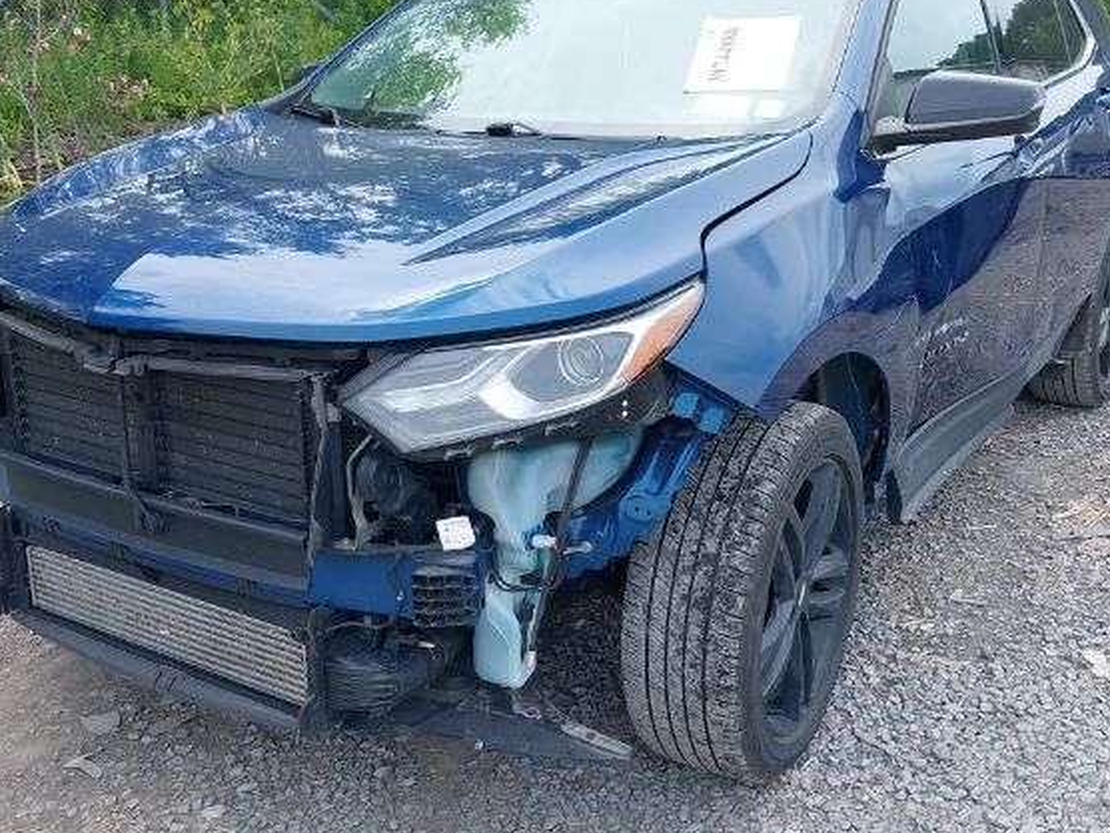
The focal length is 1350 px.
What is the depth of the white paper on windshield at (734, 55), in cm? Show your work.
Edge pixels: (692, 55), (794, 54)
Physical size ~ 24.5 cm
Size in the image = sqrt((794 - 692)**2 + (55 - 54)**2) = 102 px
Depth = focal length * physical size / size in the image = 1350 * 24.5 / 102 = 324.3 cm
